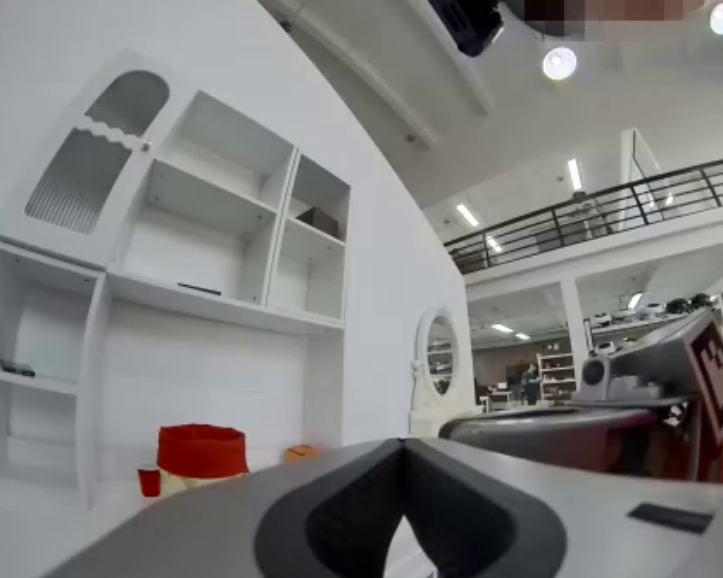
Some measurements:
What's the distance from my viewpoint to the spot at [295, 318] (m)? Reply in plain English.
I'd estimate 0.76 m.

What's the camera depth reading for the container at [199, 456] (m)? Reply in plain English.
0.37 m.

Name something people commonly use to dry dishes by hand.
A tea towel

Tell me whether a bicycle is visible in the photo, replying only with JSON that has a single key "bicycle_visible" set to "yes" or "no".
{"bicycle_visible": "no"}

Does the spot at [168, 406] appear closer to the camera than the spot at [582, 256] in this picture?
yes

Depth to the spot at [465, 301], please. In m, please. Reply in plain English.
It's roughly 2.33 m from the lens.

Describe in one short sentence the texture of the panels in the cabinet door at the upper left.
The panels are grey with fine vertical ribbing.

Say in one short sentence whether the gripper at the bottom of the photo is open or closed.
The gripper's dark fingers appear closed, with their tips meeting.

